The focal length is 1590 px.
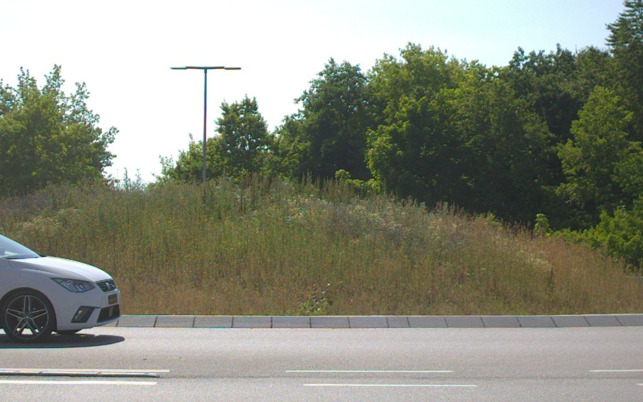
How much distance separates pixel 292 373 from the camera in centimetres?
1465

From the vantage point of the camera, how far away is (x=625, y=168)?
2765 inches

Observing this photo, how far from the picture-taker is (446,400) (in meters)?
12.7

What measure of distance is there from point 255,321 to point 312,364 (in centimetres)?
551

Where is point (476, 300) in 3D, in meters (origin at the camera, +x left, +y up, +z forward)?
(-2.55, -1.63, 26.28)

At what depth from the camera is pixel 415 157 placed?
7206 cm

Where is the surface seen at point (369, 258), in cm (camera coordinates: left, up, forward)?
(-84, -100, 2802)

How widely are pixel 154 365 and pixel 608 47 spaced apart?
64517mm

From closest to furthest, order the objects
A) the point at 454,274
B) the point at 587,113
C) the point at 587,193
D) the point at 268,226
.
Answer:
the point at 454,274, the point at 268,226, the point at 587,193, the point at 587,113

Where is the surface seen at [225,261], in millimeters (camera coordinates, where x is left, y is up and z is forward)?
(1739, -1091, 28784)

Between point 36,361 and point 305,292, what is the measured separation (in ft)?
35.8

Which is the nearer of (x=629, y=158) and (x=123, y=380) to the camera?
(x=123, y=380)

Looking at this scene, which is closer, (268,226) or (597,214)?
(268,226)

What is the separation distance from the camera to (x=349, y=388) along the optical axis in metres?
13.5

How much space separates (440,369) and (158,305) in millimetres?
11212

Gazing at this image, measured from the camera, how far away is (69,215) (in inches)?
1294

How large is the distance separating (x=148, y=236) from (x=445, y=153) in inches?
1688

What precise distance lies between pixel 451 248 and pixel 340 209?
3.00 m

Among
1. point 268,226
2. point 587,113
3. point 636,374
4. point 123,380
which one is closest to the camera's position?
point 123,380

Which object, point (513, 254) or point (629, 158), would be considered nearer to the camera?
point (513, 254)

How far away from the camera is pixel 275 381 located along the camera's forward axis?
1396 cm

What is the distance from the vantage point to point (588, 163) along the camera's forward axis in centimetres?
7062

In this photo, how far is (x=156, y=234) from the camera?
30.7 metres
